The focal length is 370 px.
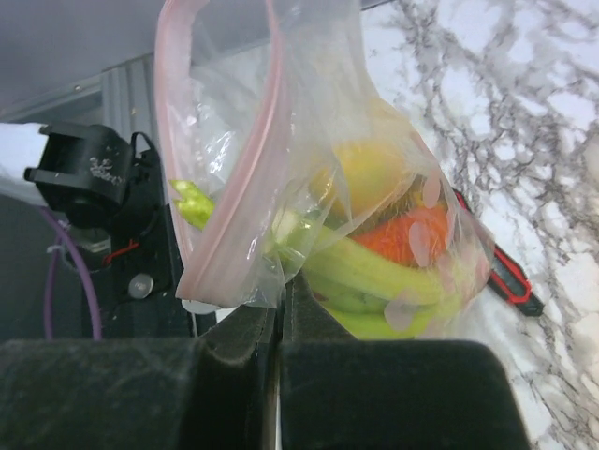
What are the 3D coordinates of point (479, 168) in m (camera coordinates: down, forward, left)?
(-0.066, 0.410, -0.199)

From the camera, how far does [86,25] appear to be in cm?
51.9

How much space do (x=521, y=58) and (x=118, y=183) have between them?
49.6cm

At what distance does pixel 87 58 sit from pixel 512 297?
25.86 inches

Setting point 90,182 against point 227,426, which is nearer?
point 227,426

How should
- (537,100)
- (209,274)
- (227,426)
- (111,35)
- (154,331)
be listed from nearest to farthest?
(227,426), (209,274), (154,331), (537,100), (111,35)

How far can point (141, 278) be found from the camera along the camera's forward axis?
41.7 cm

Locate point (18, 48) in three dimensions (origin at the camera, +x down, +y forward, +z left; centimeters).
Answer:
(-25.6, 52.2, 40.7)

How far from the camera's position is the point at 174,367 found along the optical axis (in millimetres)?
33

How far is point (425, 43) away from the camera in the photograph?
0.496 m

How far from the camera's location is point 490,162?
0.410 meters

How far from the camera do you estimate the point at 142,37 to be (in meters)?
0.555

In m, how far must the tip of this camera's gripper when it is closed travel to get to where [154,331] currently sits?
0.308

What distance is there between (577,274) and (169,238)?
431 millimetres

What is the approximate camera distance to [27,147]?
315 mm

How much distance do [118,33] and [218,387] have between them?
2.094 ft

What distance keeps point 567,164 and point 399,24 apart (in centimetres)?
29.3

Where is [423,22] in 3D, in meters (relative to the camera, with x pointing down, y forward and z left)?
(-0.288, 0.512, -0.171)

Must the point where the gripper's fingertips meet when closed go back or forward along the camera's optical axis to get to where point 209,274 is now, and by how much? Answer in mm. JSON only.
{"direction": "back", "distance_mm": 54}

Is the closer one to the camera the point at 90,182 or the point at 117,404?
the point at 117,404

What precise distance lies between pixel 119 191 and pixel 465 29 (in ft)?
1.583

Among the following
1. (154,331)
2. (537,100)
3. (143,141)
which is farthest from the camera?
(143,141)

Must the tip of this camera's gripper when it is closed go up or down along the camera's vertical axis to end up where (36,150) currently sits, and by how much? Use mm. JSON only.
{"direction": "up", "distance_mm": 86}

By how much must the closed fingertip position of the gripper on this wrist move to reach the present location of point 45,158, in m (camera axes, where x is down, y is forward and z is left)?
(-0.079, 0.170, 0.219)

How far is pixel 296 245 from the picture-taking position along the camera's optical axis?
132 millimetres

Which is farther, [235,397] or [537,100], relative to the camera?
[537,100]

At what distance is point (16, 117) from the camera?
1.888ft
